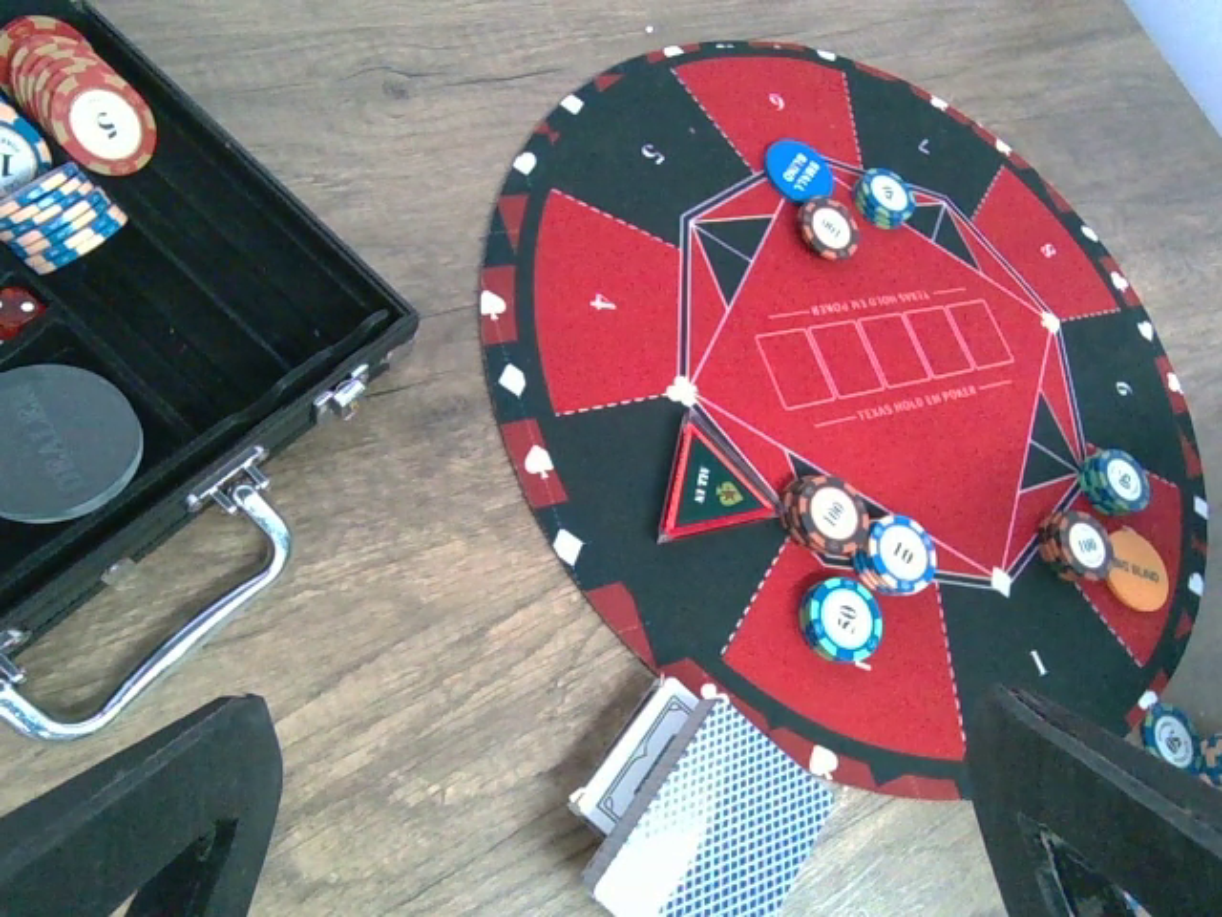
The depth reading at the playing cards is 28 cm.
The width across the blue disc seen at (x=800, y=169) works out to 5 cm.
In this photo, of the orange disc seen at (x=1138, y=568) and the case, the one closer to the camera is the case.
